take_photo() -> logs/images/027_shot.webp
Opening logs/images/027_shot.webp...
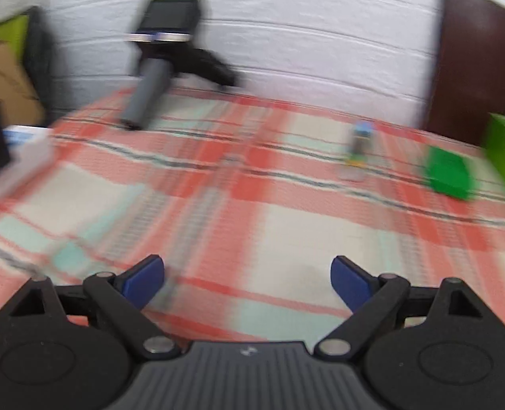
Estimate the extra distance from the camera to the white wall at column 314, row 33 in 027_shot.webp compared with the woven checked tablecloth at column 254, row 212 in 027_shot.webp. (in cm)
17 cm
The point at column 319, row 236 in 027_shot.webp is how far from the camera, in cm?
19 cm
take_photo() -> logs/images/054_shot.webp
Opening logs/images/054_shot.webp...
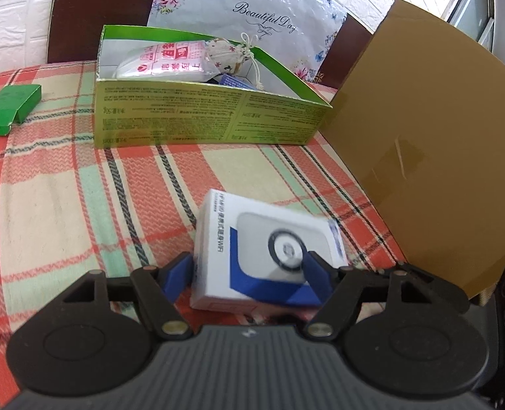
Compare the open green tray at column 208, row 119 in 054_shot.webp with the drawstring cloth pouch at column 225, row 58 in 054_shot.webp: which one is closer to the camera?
The open green tray
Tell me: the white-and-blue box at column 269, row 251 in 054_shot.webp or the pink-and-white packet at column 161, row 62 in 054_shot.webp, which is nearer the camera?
The white-and-blue box
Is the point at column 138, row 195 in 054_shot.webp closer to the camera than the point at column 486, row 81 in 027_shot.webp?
Yes
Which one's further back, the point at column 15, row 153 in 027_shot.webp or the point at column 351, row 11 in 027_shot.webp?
The point at column 351, row 11 in 027_shot.webp
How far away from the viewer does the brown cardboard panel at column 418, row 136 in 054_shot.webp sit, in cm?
25 cm
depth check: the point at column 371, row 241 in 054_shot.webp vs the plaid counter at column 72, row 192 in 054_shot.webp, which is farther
The point at column 371, row 241 in 054_shot.webp
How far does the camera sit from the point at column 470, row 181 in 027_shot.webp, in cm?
24 cm
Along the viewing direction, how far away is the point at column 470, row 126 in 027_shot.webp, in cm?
38 cm
